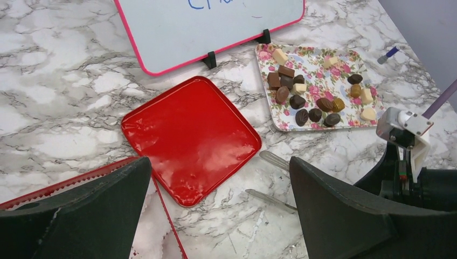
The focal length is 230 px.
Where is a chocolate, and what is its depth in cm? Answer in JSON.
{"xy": [325, 104], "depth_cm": 49.3}
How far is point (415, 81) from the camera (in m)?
0.642
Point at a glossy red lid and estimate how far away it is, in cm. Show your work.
Location: (188, 137)
Opposite edges: (155, 97), (224, 181)
Size in the image = √((224 − 155)² + (181 − 97)²) = 109 px
True size ≈ 18.8 cm
Depth = focal length × true size / size in the image = 230 × 18.8 / 109 = 39.7 cm
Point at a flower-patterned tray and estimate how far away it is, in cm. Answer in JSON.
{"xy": [345, 59], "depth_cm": 59.4}
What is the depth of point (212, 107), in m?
0.433
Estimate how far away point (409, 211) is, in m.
0.062
